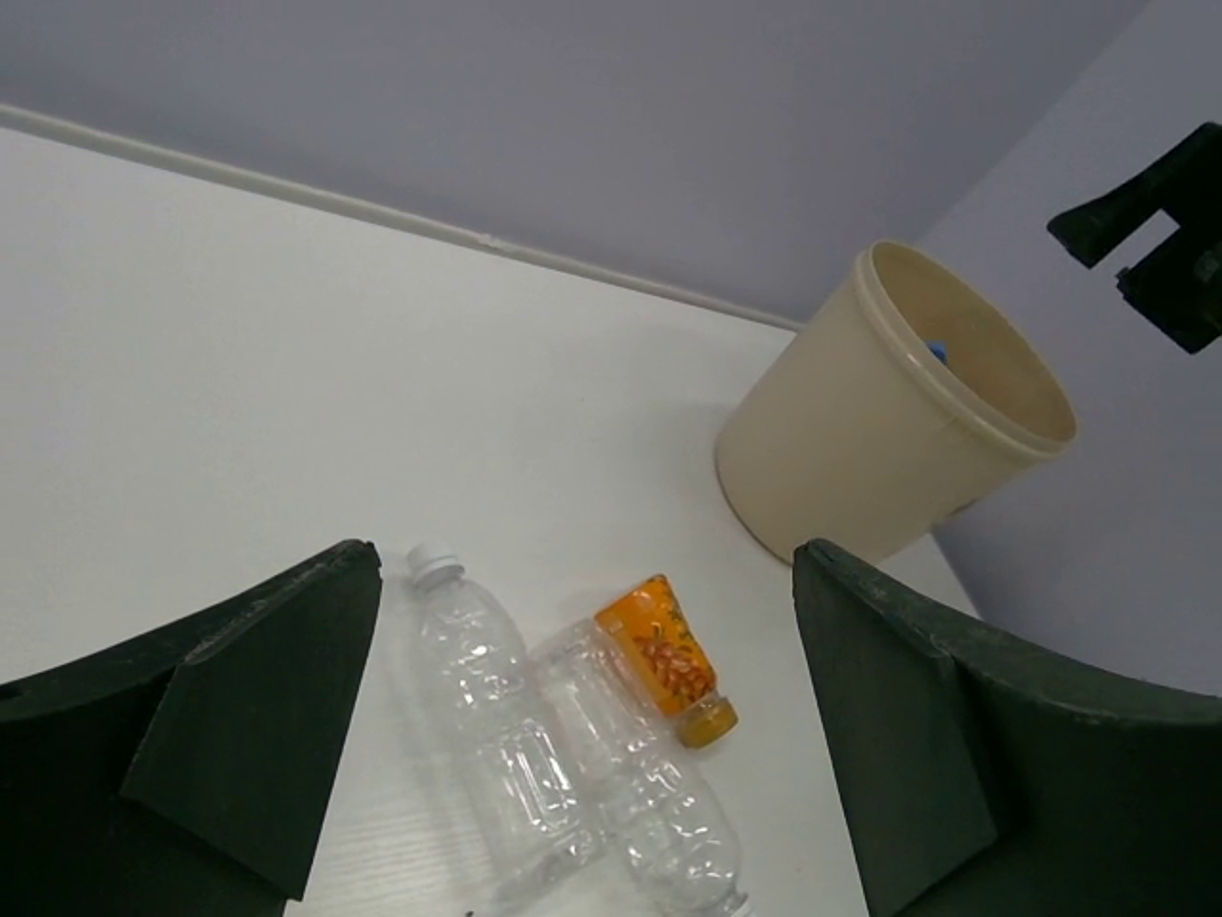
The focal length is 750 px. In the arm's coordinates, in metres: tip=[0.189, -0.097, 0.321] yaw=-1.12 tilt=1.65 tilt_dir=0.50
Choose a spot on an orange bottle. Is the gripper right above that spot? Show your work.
Orange bottle: at (646, 621)
Where the gripper would land: (277, 911)
Error right in the picture: about 0.180 m
Error up in the picture: about 0.189 m
Picture right, in the arm's axes = (cos(yaw), sin(yaw)) = (cos(-1.12), sin(-1.12)) = (0.436, -0.900)
Picture up, in the arm's axes = (-sin(yaw), cos(yaw)) = (0.900, 0.436)
Move = error right * picture right + error up * picture up = 0.180 * (0.436, -0.900) + 0.189 * (0.900, 0.436) = (0.249, -0.080) m
New position = tip + move = (0.189, -0.097) + (0.249, -0.080) = (0.438, -0.177) m
Distance to move = sqrt(0.249^2 + (-0.080)^2) = 0.262 m
Lined up (within 0.02 m)? 0.262 >= 0.02, so no
